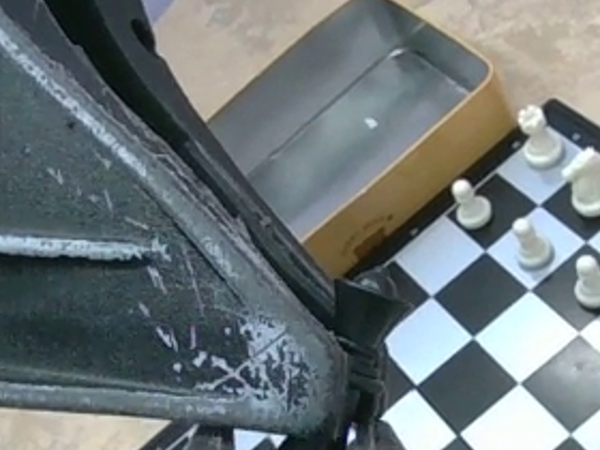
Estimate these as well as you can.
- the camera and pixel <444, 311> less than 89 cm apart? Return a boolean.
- true
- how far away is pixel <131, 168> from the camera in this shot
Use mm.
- 135 mm
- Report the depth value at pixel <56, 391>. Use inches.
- 5.3 in
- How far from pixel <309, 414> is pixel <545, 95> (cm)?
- 38.4 cm
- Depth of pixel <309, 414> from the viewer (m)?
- 0.126 m
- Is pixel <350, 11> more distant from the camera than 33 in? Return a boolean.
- false
